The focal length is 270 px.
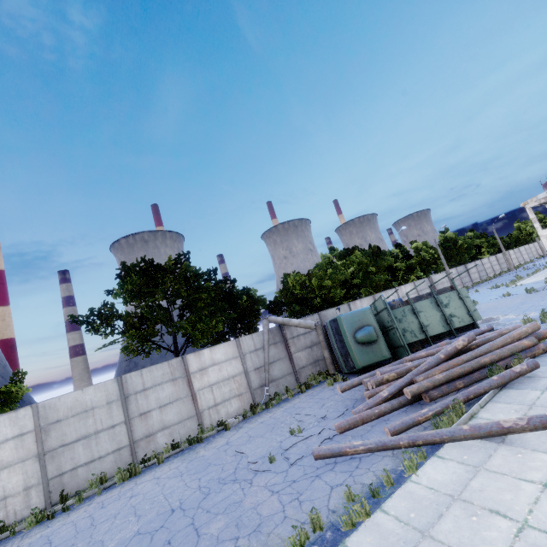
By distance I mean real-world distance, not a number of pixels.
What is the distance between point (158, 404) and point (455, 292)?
56.4ft

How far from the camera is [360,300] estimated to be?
66.9 feet

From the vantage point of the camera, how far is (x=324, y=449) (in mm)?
7539

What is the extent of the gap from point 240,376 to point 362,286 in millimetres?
13638

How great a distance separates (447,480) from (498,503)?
94cm

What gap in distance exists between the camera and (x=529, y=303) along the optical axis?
18953 mm

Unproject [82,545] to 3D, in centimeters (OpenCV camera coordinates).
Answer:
(-495, 705, 709)

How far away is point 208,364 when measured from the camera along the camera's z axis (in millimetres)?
14148

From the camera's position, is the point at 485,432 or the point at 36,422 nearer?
the point at 485,432

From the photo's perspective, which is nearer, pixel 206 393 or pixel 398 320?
pixel 206 393

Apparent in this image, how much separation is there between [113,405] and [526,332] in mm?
16754

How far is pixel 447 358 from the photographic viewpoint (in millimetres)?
9953

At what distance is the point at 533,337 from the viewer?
33.8 ft

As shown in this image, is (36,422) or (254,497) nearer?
(254,497)

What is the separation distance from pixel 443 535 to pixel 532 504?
1524 millimetres

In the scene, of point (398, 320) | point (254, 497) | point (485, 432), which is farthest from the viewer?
point (398, 320)

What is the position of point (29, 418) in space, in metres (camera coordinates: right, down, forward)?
(-9.33, 5.54, 10.46)

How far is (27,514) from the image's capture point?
9.73m

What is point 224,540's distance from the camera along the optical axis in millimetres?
5707

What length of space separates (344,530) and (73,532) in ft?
26.5

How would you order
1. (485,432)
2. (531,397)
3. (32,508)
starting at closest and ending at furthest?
(485,432), (531,397), (32,508)

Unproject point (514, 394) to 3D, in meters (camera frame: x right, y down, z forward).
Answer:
(6.92, 3.48, 7.87)

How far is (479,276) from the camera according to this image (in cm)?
4694
